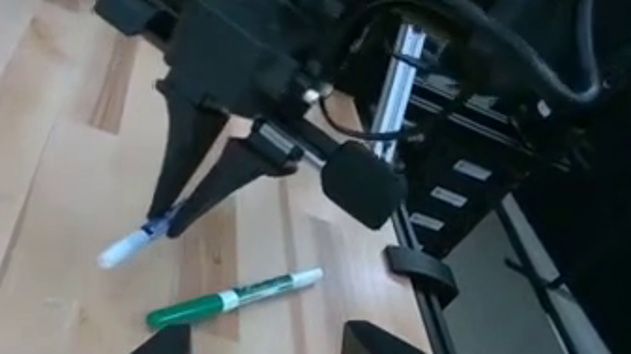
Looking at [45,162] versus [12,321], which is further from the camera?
[45,162]

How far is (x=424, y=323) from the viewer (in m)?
0.430

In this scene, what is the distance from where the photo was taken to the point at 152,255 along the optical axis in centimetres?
34.3

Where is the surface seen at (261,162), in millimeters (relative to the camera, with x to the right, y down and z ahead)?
(-28, -7, 300)

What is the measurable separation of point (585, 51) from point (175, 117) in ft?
0.601

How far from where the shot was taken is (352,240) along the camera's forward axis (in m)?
0.463

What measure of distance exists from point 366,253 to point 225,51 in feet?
0.806

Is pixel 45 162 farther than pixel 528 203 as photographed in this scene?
No

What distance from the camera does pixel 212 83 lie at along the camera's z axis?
25.7cm

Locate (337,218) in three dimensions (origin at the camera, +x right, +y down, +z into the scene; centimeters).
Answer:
(1.5, 3.2, 47.6)

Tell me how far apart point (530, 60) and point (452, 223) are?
535mm

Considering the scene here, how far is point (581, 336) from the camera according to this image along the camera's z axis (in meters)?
2.232

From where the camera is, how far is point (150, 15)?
30.4 centimetres

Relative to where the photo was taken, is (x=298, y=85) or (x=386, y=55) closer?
(x=298, y=85)

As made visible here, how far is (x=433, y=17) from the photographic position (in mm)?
263

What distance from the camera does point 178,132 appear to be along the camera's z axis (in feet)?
1.022

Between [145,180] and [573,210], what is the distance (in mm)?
2388

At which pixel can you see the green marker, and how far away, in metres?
(236, 296), 0.337 metres
